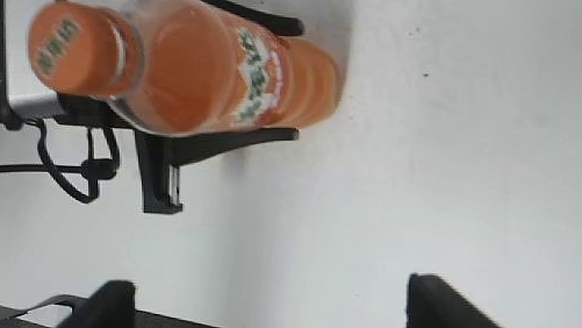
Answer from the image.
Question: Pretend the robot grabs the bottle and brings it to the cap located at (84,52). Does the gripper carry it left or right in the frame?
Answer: left

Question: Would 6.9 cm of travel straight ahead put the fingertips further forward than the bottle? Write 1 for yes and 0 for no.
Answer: 0

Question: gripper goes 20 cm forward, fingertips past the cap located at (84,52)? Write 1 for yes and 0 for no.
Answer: 1

